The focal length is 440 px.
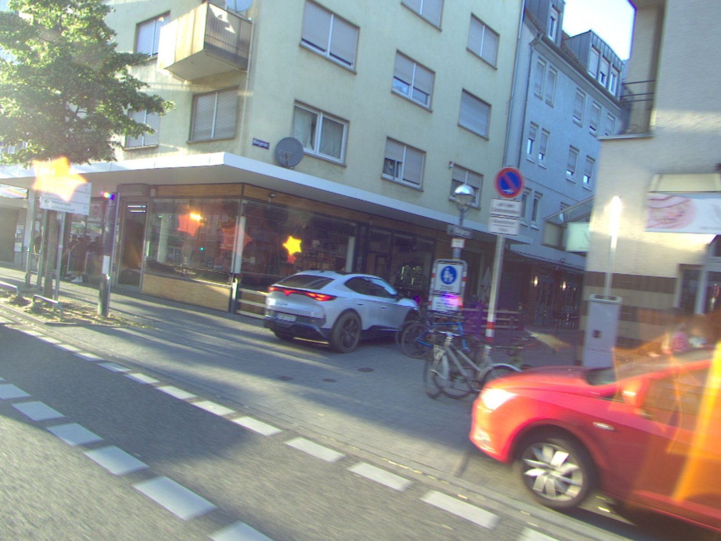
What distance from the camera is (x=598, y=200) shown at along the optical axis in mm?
7757

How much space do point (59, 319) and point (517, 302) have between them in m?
20.8

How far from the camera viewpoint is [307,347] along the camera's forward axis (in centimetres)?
935

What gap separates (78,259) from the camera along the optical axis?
16720 mm

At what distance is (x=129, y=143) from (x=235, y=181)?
691cm

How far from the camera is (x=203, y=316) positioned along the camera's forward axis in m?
11.8

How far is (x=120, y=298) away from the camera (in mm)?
13720

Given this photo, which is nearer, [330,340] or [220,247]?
[330,340]

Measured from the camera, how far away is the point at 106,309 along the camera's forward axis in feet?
33.4

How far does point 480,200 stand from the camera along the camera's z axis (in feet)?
66.7

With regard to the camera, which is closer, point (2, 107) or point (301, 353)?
point (301, 353)

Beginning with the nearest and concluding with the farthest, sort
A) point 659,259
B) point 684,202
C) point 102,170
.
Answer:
point 684,202 → point 659,259 → point 102,170

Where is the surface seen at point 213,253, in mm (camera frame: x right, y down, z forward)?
(-5754, -631, 17266)

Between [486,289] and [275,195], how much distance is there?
31.9 ft

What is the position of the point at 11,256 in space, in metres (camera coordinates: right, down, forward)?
(-19.11, -0.72, 23.95)

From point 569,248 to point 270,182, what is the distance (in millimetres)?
7611

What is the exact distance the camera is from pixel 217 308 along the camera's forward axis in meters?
12.9

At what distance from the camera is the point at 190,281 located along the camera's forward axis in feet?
44.7

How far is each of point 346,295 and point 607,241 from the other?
4.78 meters

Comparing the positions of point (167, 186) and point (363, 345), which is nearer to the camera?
point (363, 345)

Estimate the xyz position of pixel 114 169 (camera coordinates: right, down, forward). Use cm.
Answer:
(-736, -291, 1322)

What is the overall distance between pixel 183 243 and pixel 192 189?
9.89ft

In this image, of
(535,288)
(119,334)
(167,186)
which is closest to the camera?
(119,334)
